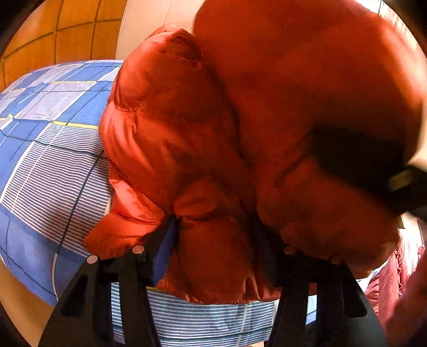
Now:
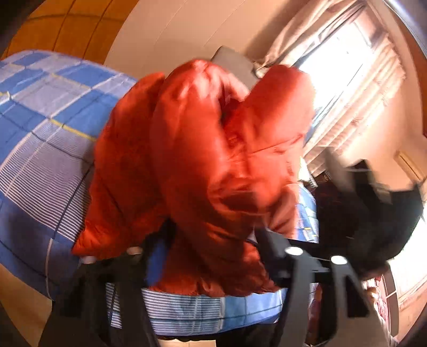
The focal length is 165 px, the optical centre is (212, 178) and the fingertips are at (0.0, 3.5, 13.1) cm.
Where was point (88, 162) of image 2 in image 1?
[96, 153]
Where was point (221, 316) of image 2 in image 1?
[272, 324]
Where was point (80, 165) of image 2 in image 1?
[87, 159]
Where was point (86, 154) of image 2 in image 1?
[94, 146]
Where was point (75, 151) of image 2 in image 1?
[81, 145]
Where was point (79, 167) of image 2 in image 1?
[86, 161]
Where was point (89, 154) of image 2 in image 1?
[97, 145]
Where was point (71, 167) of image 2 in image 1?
[77, 164]
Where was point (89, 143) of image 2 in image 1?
[96, 133]
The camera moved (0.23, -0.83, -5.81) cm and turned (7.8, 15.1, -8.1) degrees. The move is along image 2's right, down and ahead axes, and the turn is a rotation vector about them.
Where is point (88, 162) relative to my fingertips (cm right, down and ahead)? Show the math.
In image 1: (96, 153)
Lens distortion: significant, but it mostly cancels in the depth
With the camera's turn undone = (96, 153) rotated by (-7.8, -15.1, 8.1) degrees = (23, 149)
Parallax in x = 23 - 88 = -65 px
Pixels from centre = 23 - 212 = -189 px
Depth = (focal length · move right - pixels from centre · move ahead) / parallax = (165 · 0.23 - (-189) · (-5.81)) / (-65) = (37.95 - 1098.09) / (-65) = -1060.14 / (-65) = 16.3 cm
Right of the camera ≈ -15.5 cm
Down from the camera ≈ -2.1 cm
Offset = (right, down, depth) - fingertips = (-15.5, -2.1, 16.3) - (0.0, 3.5, 13.1) = (-15.5, -5.6, 3.2) cm
Between the fingers? no
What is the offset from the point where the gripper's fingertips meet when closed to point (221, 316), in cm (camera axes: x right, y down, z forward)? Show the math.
In image 1: (272, 324)
Lens distortion: too large to triangulate
Depth ≈ 15.7 cm
Right of the camera ≈ 1.1 cm
Down from the camera ≈ 17.6 cm
Offset = (right, down, depth) - fingertips = (1.1, 17.6, 15.7) - (0.0, 3.5, 13.1) = (1.1, 14.1, 2.6) cm
Between the fingers? no
